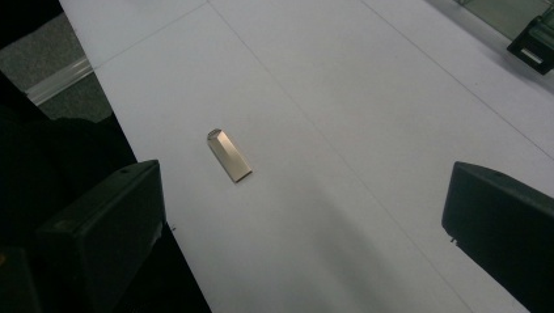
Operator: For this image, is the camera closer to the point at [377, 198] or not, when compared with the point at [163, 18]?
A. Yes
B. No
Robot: A. Yes
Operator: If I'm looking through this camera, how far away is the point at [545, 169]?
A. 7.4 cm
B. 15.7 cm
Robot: B. 15.7 cm
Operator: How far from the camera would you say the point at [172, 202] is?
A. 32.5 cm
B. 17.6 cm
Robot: B. 17.6 cm
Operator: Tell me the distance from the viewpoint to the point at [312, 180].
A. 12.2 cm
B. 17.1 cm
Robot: B. 17.1 cm
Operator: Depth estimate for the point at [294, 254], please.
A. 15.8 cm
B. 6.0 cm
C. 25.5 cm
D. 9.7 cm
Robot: A. 15.8 cm
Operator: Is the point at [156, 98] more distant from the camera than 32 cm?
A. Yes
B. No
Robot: B. No
